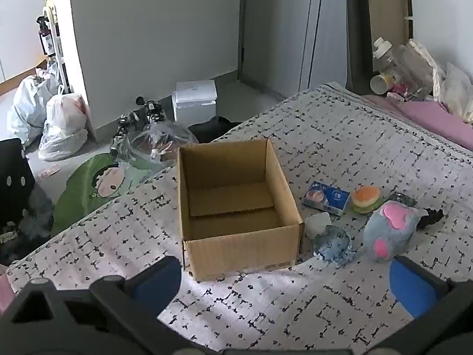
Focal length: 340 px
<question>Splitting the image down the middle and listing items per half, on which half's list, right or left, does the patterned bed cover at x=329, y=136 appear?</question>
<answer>right</answer>
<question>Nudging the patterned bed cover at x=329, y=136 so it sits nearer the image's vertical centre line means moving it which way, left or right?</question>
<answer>left</answer>
